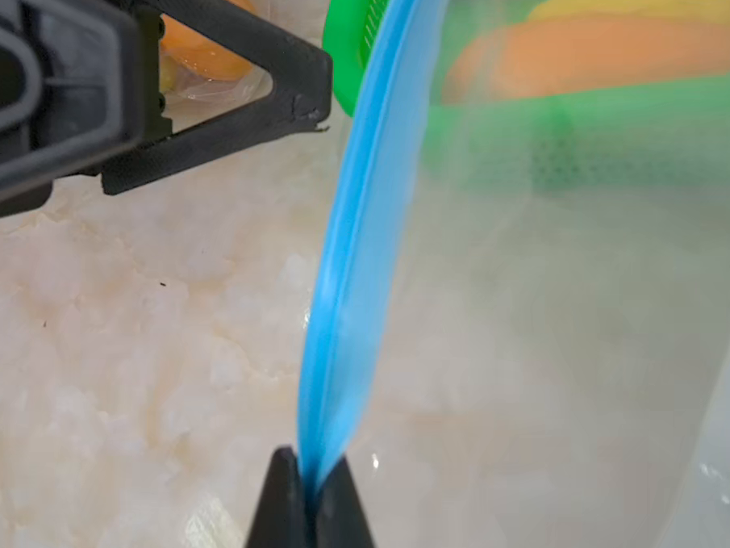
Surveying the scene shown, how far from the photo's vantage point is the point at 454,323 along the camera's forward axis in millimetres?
273

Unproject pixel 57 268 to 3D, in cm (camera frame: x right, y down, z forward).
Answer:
(-20.9, -0.5, 35.4)

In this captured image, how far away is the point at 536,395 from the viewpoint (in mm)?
252

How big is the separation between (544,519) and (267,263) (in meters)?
0.176

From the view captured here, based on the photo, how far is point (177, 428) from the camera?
11.22 inches

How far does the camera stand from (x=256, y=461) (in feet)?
0.883

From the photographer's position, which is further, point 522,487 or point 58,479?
point 58,479

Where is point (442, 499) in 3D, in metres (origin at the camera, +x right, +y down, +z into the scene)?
(0.030, 0.084, 0.244)

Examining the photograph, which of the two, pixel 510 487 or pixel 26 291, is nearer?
pixel 510 487

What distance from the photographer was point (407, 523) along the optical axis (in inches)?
9.58

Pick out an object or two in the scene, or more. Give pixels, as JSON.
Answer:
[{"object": "clear zip-top bag", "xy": [612, 299]}]

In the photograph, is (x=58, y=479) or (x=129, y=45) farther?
(x=58, y=479)

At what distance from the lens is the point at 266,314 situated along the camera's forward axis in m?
0.301

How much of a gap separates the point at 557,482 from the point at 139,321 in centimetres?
23.1

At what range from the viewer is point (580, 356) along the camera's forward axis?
0.254m

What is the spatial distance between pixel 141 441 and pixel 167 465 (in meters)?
0.021

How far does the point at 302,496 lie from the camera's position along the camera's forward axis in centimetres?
8.8

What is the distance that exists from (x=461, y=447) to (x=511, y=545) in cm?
3.6
